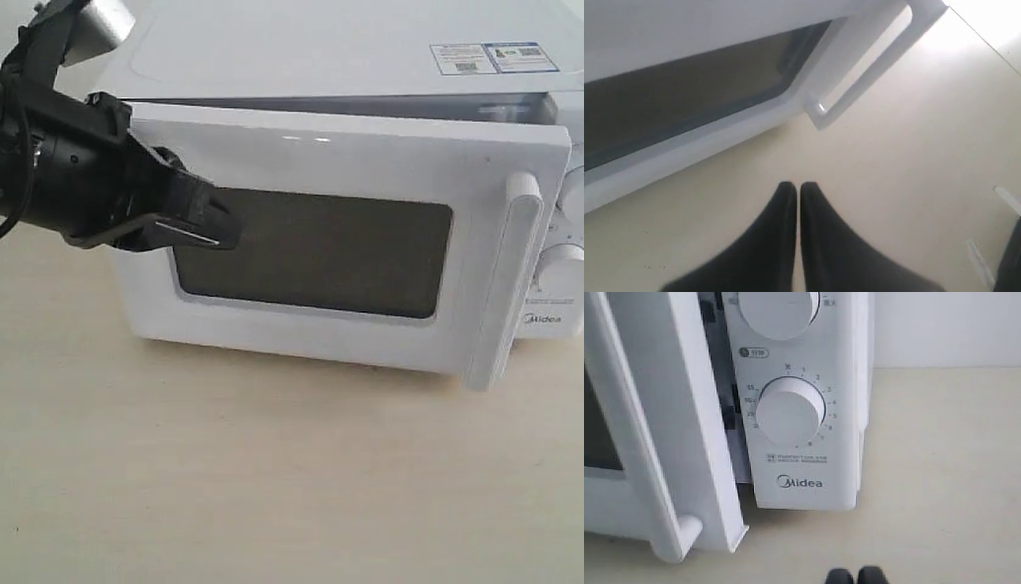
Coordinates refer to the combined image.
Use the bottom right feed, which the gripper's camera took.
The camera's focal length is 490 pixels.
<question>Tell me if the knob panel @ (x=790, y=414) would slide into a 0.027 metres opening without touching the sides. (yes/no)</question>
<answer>no</answer>
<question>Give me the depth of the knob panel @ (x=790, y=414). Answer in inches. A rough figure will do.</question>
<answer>Around 13 inches.</answer>
